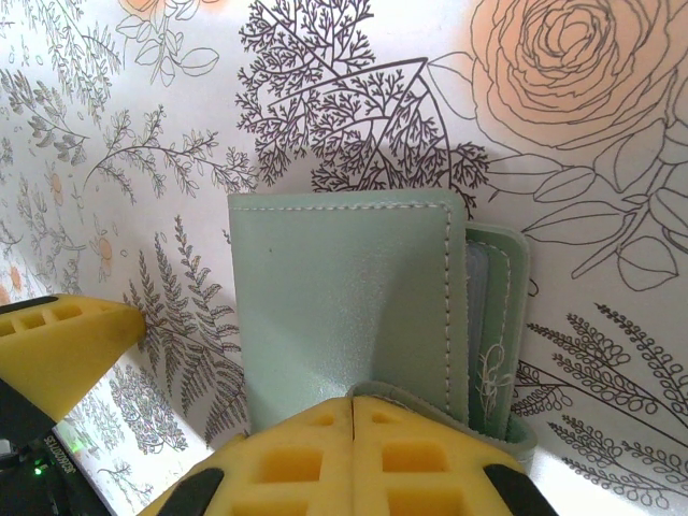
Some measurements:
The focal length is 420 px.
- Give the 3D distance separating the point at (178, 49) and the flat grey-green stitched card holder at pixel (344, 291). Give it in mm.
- Around 107 mm.
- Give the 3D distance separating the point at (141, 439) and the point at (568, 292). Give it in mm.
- Around 232 mm.
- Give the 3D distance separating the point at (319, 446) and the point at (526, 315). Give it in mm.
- Around 50 mm.
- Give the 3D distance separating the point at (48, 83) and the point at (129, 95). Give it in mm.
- Around 80 mm.
